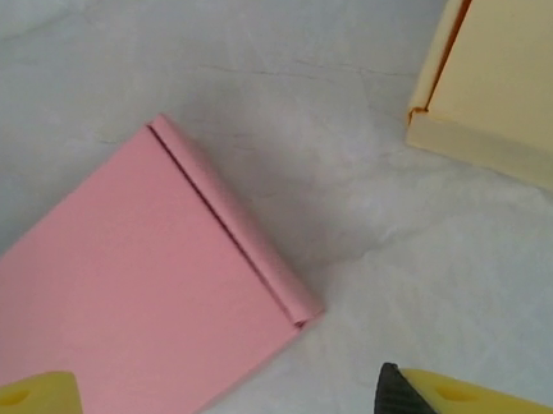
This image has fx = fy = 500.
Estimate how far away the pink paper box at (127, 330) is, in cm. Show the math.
True size ≈ 10.2 cm
Edge pixels: (34, 228), (199, 409)
Size in pixels = √((199 - 34)² + (409 - 228)²) = 245 px
Distance = focal length · true size / size in pixels = 500 · 10.2 / 245 = 20.8 cm
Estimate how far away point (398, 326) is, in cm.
21.1
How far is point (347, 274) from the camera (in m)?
0.22
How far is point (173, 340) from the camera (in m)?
0.19
